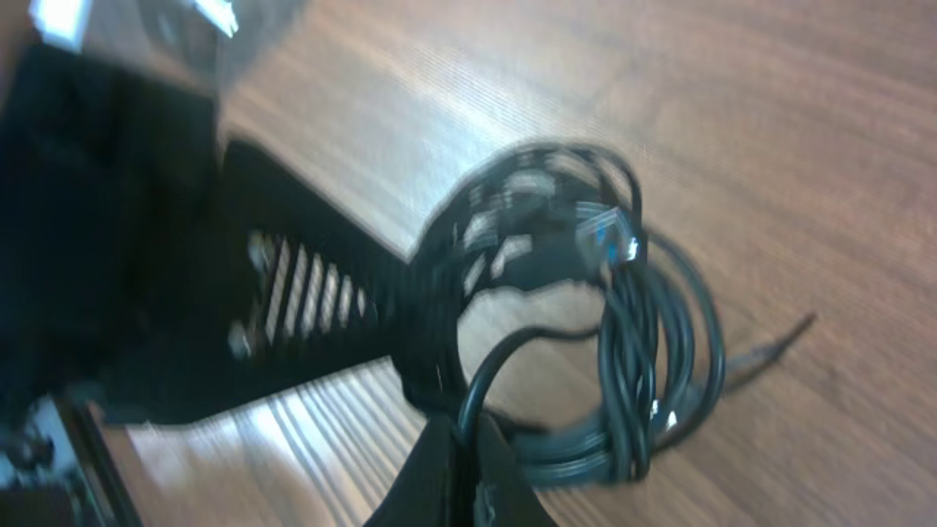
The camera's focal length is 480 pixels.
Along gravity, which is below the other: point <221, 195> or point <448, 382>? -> point <448, 382>
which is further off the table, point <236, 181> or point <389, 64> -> point <236, 181>
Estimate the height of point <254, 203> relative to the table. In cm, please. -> 19.6 cm
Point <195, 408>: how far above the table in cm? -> 19.2 cm
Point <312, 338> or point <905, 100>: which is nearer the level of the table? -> point <905, 100>
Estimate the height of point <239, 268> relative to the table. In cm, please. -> 19.4 cm
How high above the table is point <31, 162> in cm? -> 23.3 cm
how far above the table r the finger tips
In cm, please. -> 17.5 cm
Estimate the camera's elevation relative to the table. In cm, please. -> 27.0 cm
